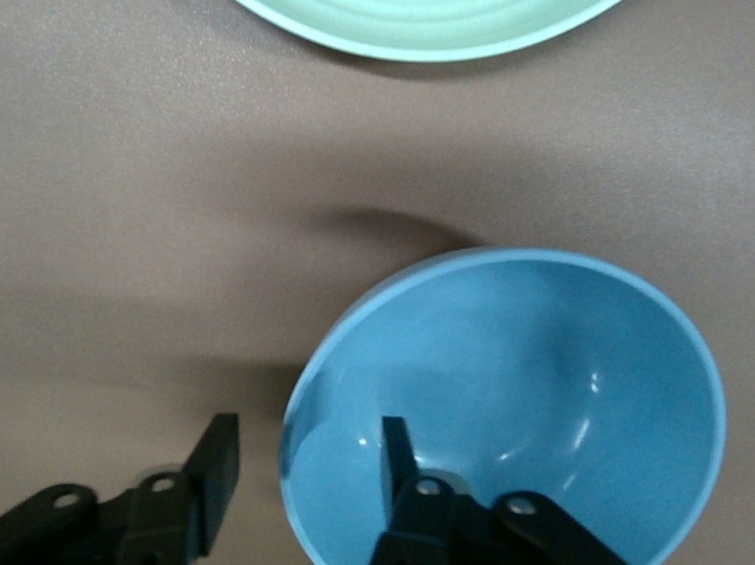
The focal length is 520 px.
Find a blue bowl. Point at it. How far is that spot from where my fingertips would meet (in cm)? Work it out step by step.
Where the fingertips would meet: at (308, 461), depth ~ 16.4 cm
Blue bowl: at (541, 371), depth ~ 20.0 cm
Ahead = object depth - fingertip depth = 20.0 - 16.4 = 3.6 cm
Right of the fingertips ~ 8.9 cm
Down from the fingertips ~ -2.2 cm
Total distance = sqrt(ahead**2 + right**2 + down**2) = sqrt(3.6**2 + 8.9**2 + (-2.2)**2) = 9.8 cm
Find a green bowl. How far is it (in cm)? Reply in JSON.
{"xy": [403, 3], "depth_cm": 16.1}
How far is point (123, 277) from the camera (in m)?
0.192
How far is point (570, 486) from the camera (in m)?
0.190
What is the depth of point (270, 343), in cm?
20.1
